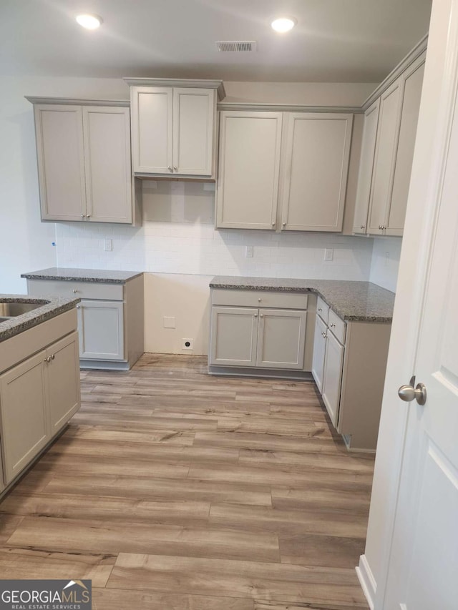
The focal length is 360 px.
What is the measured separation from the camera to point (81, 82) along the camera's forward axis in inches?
143

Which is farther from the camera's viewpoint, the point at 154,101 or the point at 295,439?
the point at 154,101

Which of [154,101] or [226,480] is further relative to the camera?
[154,101]

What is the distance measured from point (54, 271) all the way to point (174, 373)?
1.59 metres

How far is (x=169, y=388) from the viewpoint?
3.25 meters

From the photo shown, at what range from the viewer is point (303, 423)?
2.73 meters

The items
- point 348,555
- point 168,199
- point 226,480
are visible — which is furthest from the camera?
point 168,199

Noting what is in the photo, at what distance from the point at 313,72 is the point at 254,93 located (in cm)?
58

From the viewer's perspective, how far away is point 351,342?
232 centimetres

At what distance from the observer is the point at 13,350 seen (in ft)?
5.77

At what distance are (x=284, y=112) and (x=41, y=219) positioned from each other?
101 inches

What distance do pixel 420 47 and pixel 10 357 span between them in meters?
2.80

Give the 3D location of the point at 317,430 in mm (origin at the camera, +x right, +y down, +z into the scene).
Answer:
(644, 913, 2652)

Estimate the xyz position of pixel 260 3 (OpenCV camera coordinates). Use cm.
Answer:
(20, -189, 228)

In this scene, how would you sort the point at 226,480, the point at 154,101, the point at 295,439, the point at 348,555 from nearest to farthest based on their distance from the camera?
the point at 348,555, the point at 226,480, the point at 295,439, the point at 154,101

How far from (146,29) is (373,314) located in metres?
2.59

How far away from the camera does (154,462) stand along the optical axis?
7.26 ft

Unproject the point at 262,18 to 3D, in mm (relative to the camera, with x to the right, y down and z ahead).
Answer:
(229, -1927, 2449)

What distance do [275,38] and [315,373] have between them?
2.70m

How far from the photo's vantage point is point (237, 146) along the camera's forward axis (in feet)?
11.1

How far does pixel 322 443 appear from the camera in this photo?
8.16 feet

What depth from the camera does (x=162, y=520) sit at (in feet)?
5.82

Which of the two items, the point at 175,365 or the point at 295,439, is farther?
the point at 175,365
